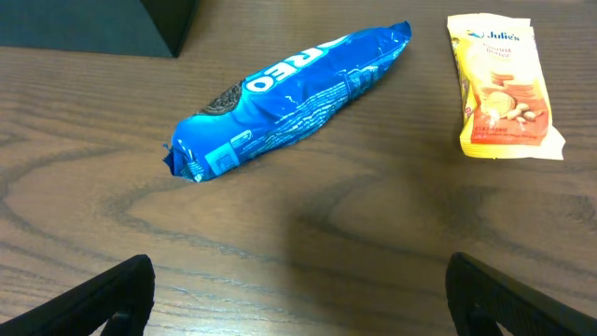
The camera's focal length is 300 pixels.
The gripper's remaining advance to be level with the blue Oreo pack is 118 millimeters.
The sideways correction needed to align the end effector with the blue Oreo pack is 15 millimeters to the left.
Aiming the end effector at the blue Oreo pack requires, in the camera image, a move up.
